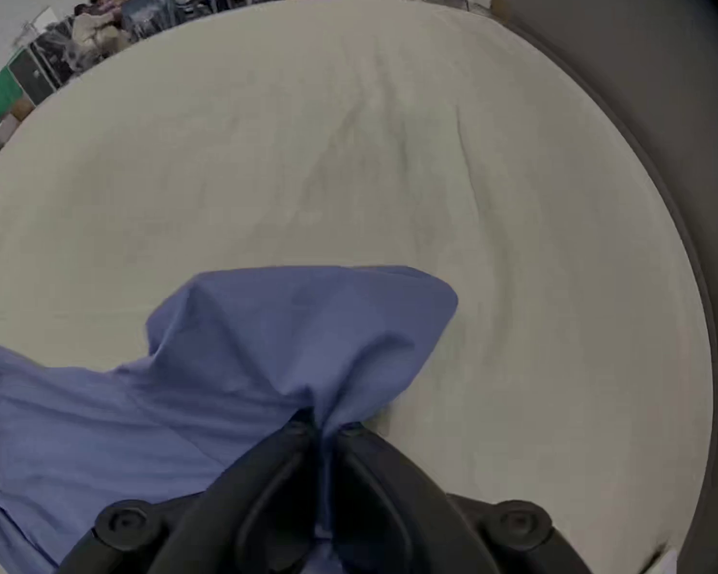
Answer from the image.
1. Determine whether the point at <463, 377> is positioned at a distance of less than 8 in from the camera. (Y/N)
Y.
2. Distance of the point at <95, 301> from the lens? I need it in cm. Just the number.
14.6
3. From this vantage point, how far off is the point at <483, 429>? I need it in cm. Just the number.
13.5
